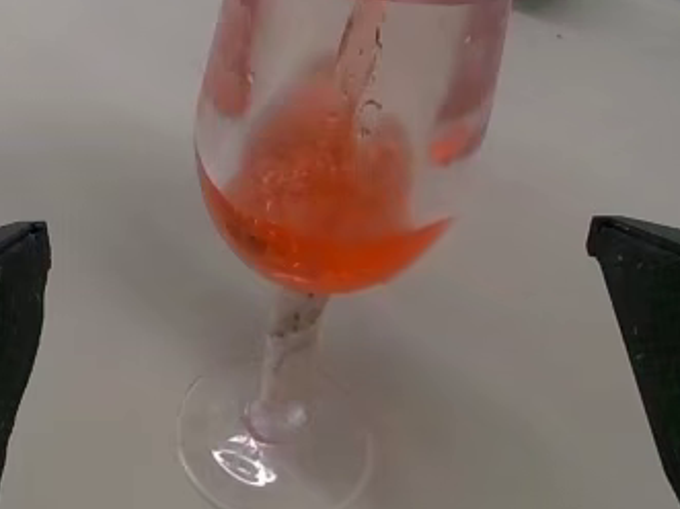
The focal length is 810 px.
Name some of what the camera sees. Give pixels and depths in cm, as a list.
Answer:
- drink (313, 218): 19.6 cm

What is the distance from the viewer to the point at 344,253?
205mm

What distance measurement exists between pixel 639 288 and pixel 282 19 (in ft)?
0.33

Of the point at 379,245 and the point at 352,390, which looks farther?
the point at 352,390

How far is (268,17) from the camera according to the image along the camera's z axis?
17.0 centimetres

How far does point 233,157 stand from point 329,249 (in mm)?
33

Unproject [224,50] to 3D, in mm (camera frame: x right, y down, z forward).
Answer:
(-27, -47, 183)

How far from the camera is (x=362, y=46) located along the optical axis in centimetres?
17.1

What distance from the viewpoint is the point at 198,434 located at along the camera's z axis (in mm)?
272

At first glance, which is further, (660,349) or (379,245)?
(379,245)

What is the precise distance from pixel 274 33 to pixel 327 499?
0.15m

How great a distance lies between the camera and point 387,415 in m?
0.29

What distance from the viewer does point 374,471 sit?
0.28 metres

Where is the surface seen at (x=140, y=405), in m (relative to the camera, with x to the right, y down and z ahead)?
(-0.068, 0.051, 0.276)

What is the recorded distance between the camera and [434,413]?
29.6 cm

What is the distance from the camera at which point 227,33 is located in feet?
0.59

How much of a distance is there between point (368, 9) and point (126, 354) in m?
0.17

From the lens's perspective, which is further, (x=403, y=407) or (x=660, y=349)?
(x=403, y=407)
